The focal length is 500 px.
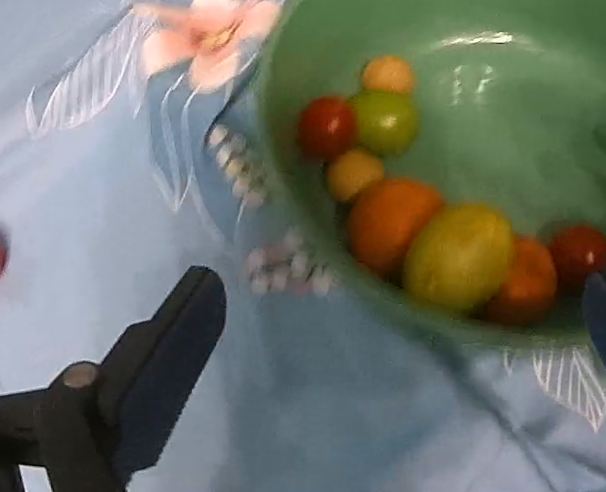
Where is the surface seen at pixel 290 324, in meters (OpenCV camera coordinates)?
(-0.006, 0.031, 0.197)

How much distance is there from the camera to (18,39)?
0.311 meters

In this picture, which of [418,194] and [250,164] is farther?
[250,164]

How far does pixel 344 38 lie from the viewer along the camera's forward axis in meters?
0.220

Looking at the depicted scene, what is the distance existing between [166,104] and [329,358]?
5.72 inches

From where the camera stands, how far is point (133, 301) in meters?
0.235

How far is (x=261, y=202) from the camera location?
8.06 inches

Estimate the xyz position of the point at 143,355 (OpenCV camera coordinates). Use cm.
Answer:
(-3.0, 2.1, 8.7)

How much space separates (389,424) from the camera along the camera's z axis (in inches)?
6.79

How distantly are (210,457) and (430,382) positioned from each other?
0.338 ft

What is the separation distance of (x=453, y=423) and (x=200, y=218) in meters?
0.151

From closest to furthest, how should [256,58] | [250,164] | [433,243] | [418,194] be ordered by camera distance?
[433,243] < [418,194] < [250,164] < [256,58]

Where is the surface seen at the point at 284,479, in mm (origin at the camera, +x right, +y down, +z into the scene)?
(-12, 99, 193)

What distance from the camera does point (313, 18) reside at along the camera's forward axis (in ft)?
0.653

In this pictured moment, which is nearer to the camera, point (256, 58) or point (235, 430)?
point (235, 430)

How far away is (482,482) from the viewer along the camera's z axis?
0.161 metres

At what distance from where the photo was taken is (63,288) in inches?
9.52

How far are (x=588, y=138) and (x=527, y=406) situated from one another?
141 millimetres

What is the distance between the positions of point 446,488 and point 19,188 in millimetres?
262

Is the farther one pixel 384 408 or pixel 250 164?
pixel 250 164

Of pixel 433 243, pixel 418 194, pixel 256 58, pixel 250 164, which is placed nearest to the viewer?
pixel 433 243

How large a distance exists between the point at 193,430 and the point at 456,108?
205 mm

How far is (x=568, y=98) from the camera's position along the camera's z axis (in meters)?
0.228
